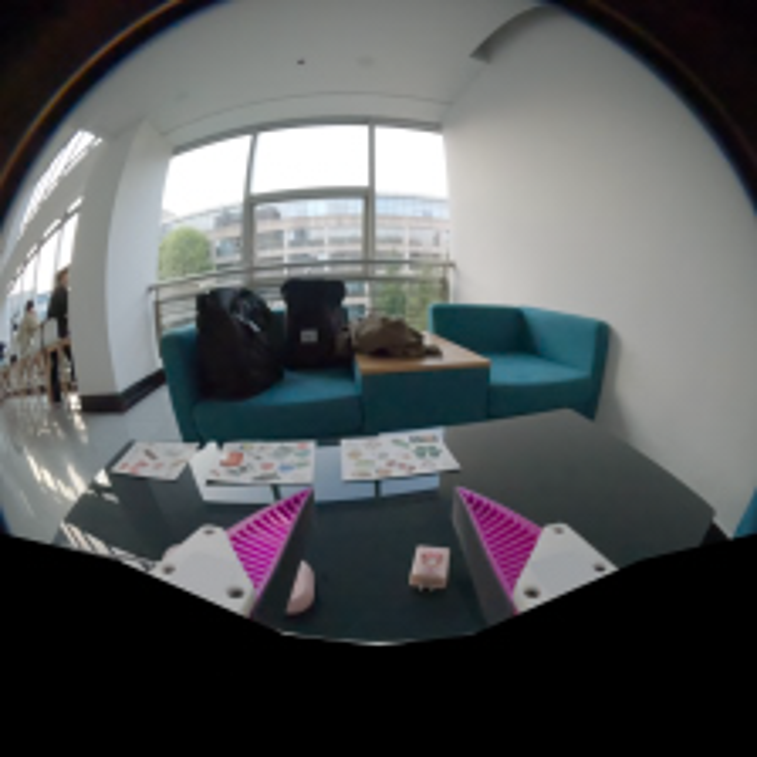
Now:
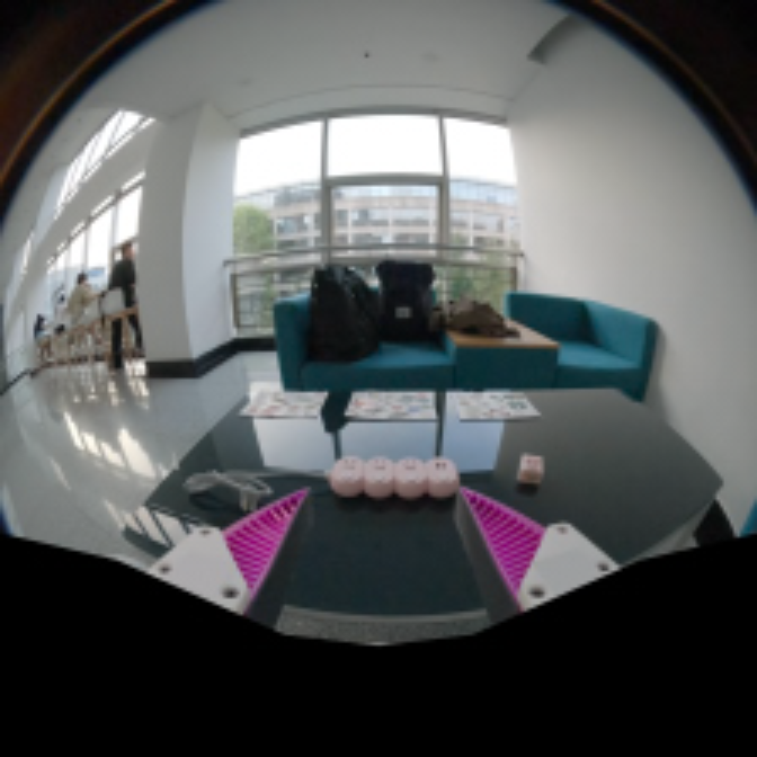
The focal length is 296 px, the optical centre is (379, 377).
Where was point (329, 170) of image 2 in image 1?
[253, 187]
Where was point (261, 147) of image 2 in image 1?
[192, 165]
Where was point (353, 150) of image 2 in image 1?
[280, 165]
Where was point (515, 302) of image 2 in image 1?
[439, 315]
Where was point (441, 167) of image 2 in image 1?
[367, 178]
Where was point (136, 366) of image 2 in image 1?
[72, 400]
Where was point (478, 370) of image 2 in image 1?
[390, 399]
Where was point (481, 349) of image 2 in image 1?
[392, 375]
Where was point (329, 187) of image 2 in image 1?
[252, 204]
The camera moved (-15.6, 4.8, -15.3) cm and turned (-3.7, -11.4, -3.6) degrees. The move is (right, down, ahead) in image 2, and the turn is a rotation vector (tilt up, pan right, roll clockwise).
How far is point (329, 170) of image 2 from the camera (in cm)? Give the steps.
In image 1: (253, 187)
Lens distortion: too large to triangulate
Depth ≈ 275.4 cm
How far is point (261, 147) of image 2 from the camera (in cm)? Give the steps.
In image 1: (192, 165)
Lens distortion: too large to triangulate
Depth ≈ 260.4 cm
